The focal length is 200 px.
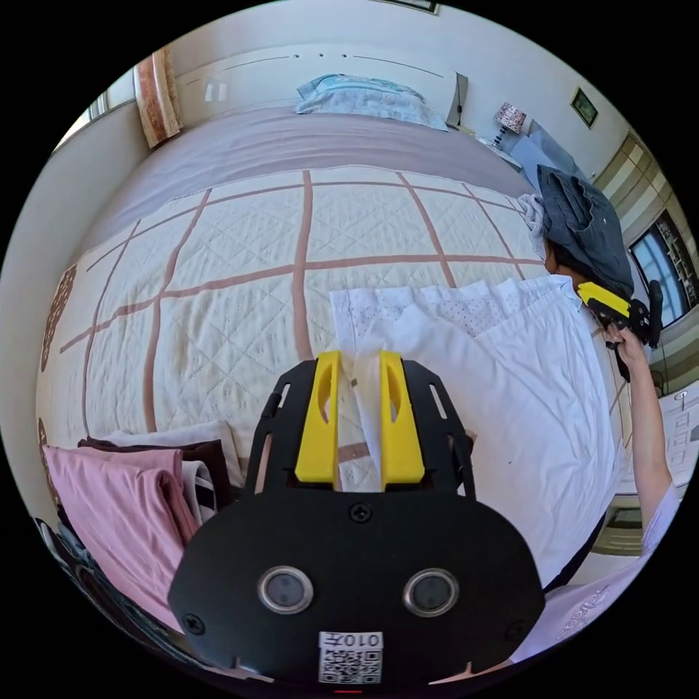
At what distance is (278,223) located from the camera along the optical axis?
23.9cm

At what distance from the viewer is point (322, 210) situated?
0.255 m

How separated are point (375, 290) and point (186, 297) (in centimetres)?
22.6

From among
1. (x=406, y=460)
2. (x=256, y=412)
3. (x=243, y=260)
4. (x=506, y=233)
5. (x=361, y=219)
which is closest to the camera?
(x=406, y=460)

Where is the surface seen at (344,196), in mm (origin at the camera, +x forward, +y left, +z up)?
(272, 11, 260)

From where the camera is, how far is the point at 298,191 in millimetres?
267

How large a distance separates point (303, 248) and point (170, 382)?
21.8 centimetres

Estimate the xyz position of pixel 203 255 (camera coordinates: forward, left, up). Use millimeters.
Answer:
(213, 201, 137)

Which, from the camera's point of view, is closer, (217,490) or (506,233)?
(217,490)

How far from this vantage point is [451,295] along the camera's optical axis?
0.755 feet

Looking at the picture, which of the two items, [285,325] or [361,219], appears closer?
[285,325]

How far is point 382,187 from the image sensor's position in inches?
11.57

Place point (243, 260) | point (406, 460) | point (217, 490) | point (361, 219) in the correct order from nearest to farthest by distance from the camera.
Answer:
point (406, 460)
point (217, 490)
point (243, 260)
point (361, 219)

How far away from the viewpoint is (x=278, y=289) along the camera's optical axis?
20.7 centimetres

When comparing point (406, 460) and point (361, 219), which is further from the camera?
point (361, 219)

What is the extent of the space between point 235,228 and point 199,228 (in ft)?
0.238

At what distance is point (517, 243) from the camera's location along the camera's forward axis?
310mm

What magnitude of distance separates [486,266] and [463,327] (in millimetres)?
143

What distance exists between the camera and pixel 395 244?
246mm

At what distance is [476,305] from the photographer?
23.2 cm

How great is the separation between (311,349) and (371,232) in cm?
18.5

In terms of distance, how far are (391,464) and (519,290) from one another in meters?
0.359

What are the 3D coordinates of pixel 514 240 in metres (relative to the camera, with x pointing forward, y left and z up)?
(0.312, -0.350, 0.249)
